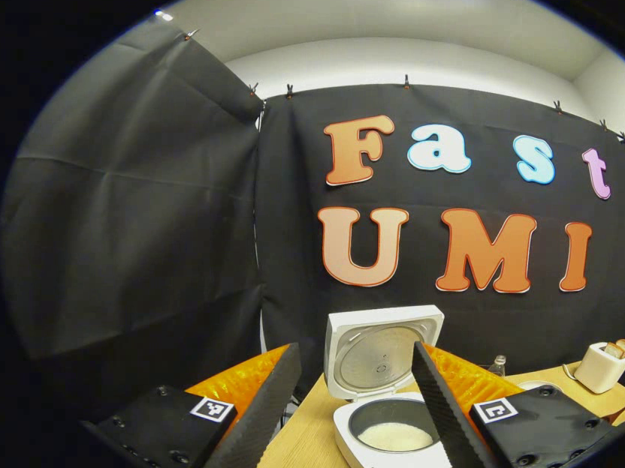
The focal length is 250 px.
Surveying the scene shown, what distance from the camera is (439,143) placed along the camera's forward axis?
757mm

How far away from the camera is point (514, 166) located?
62.0 centimetres

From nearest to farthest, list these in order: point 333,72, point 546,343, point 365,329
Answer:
point 365,329
point 546,343
point 333,72

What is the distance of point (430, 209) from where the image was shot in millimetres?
750

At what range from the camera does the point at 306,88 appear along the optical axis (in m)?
1.063

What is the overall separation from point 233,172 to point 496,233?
1.014m

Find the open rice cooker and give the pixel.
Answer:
(391,445)

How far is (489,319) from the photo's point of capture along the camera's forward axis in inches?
23.77

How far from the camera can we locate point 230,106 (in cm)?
86.8

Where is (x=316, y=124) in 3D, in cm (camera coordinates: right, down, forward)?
(-0.1, -57.2, 100.8)

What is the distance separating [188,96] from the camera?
63.3 centimetres

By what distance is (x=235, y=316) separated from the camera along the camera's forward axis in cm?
83.3

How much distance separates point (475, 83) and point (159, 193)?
1.403 meters

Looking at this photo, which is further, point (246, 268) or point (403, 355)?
point (246, 268)

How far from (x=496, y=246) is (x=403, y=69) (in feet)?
3.555

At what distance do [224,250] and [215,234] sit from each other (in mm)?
76

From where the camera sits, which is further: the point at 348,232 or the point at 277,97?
the point at 277,97

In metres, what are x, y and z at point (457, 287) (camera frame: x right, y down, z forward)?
(0.478, 0.202, 0.673)
